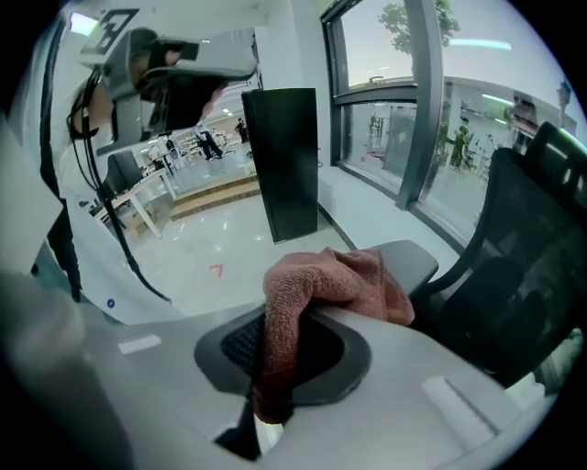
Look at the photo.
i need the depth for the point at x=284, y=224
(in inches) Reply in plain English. The camera is separated from the point at x=284, y=224 by 43.0 inches.
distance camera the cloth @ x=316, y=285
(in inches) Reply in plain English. Measured from the camera, the cloth @ x=316, y=285 is 3.4 inches away.
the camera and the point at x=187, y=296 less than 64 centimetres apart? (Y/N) N.
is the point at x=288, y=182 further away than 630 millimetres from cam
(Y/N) Y.
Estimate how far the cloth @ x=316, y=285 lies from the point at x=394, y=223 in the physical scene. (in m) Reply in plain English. The cloth @ x=316, y=285 lies at a distance from the point at x=394, y=223 of about 0.824 metres.
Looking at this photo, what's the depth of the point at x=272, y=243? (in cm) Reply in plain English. From the lens, the point at x=272, y=243 is about 123.0 centimetres away.
